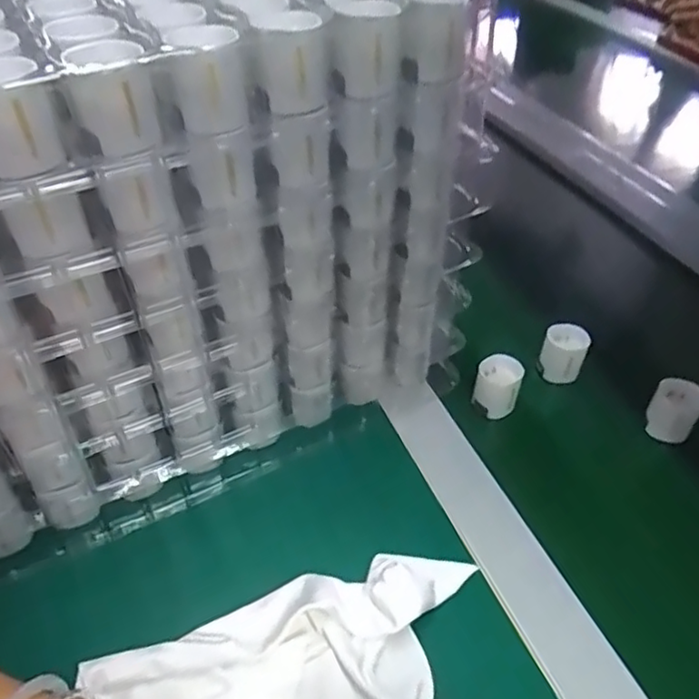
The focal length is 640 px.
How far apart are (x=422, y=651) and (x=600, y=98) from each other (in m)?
1.348

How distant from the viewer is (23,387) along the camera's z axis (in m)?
0.304

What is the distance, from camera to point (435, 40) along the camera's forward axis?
0.310 metres

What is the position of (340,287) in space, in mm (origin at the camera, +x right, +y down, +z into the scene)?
(-5, -37, 386)

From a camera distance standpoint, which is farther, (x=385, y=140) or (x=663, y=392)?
(x=663, y=392)

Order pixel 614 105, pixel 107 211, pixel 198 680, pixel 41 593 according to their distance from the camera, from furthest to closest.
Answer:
pixel 614 105, pixel 41 593, pixel 198 680, pixel 107 211

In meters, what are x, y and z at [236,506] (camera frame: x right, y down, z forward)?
(-0.073, 0.101, 0.413)

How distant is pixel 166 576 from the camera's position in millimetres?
400

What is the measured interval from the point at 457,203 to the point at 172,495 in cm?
24.9

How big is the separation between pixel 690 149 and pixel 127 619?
1296 millimetres

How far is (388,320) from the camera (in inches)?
16.23

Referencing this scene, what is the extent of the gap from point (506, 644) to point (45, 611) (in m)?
0.264

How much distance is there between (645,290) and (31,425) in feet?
3.818

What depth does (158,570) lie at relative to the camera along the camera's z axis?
0.396 metres

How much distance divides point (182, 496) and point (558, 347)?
0.284 m

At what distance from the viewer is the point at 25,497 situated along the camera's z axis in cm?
35.0

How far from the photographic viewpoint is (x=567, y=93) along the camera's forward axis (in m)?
1.386

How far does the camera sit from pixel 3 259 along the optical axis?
27.2 cm

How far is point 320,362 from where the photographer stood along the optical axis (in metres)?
0.407

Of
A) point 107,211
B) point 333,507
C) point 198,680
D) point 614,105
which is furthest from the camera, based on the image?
point 614,105

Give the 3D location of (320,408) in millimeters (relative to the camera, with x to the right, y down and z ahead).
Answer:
(-19, 38, 420)

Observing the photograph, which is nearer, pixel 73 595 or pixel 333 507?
pixel 73 595

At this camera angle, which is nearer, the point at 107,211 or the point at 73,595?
the point at 107,211
